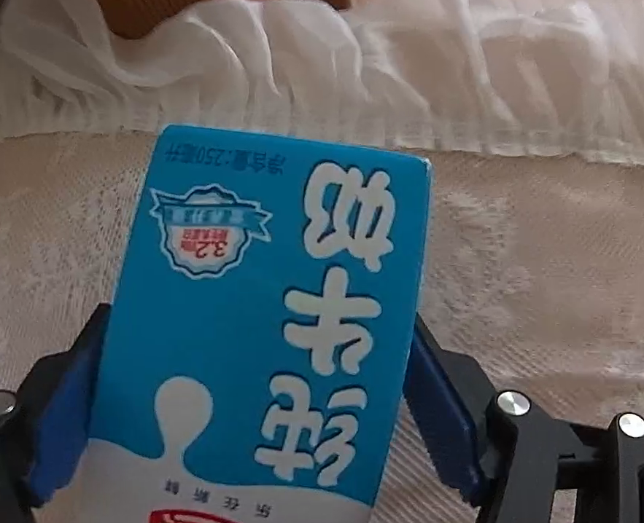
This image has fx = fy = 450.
What margin of depth does point (385, 127) have over point (337, 308) in inches? Digits only.
Answer: 2.5
Which is closest to the camera between point (577, 110) and point (346, 379)?
Answer: point (346, 379)
Between point (91, 274) and point (577, 110), what's the distance in inches? Digits only.
Answer: 7.9
